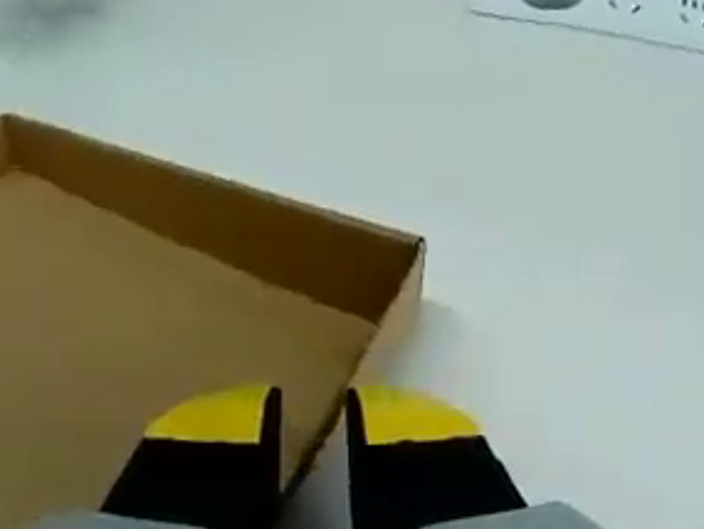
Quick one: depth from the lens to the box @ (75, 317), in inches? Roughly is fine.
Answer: 8
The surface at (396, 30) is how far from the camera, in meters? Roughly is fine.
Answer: 0.27
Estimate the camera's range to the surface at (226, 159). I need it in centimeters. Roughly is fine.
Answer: 27
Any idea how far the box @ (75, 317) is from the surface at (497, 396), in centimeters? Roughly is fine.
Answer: 17
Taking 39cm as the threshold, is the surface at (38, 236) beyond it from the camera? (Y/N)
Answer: N
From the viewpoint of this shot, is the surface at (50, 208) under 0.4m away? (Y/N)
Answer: Y
